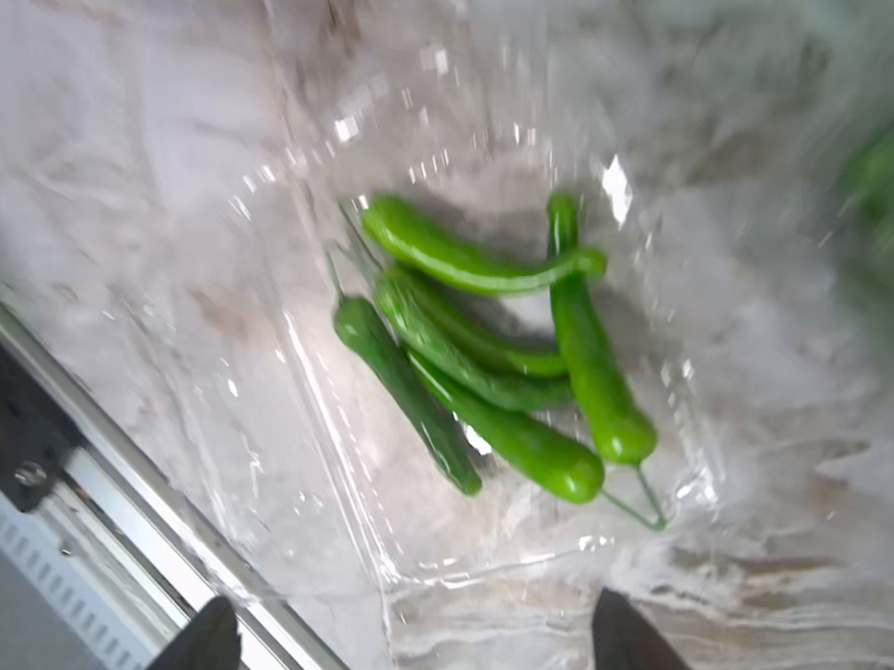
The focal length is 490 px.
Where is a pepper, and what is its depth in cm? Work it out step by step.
Position in the image: (409, 237)
Opposite edges: (361, 224), (562, 278)
Size in pixels = sqrt((562 - 361)^2 + (278 - 224)^2) = 208 px
Actual size: about 8.7 cm
Depth = focal length * actual size / size in pixels = 490 * 8.7 / 208 = 20.5 cm
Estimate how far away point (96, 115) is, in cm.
26.8
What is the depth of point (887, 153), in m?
0.182
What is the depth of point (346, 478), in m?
0.262
